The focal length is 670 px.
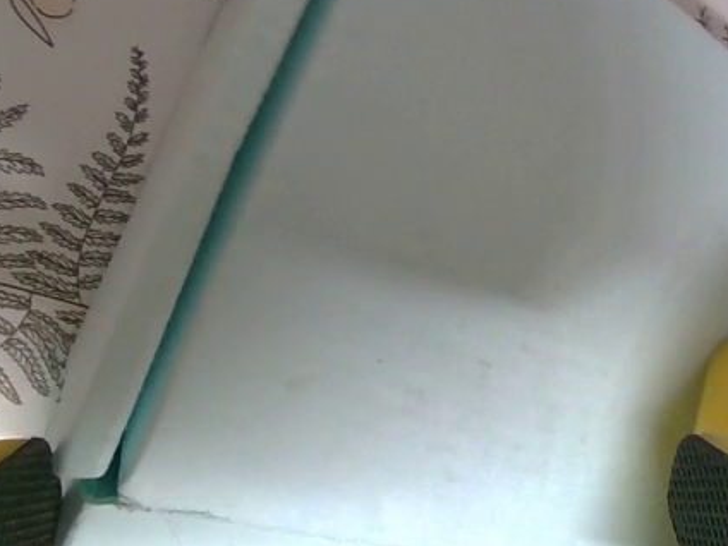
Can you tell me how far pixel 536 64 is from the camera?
10.0 centimetres

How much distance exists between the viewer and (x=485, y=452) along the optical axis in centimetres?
12.1

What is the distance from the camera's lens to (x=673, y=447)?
0.471 ft

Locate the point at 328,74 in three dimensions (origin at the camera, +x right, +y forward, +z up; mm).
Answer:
(-5, 87, 26)

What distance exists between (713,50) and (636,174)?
2.6cm

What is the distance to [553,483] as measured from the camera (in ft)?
0.43

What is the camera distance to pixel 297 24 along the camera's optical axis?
84 millimetres

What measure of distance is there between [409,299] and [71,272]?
0.210 feet

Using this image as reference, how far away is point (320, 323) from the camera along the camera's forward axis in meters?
0.10

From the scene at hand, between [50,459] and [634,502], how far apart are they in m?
0.11

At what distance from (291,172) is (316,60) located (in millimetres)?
15

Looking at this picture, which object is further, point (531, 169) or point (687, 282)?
point (687, 282)

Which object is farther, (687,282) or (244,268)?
(687,282)

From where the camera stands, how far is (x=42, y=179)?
0.379 ft

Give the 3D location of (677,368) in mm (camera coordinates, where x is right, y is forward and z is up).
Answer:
(63, 136, -19)

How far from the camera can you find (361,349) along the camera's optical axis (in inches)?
4.11

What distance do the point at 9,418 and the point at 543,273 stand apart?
0.10 m

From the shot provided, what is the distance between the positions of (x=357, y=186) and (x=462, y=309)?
0.095ft

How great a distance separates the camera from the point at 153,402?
0.309ft

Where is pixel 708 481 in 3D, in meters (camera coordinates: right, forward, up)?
(0.044, 0.088, -0.027)

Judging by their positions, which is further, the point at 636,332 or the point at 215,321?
the point at 636,332
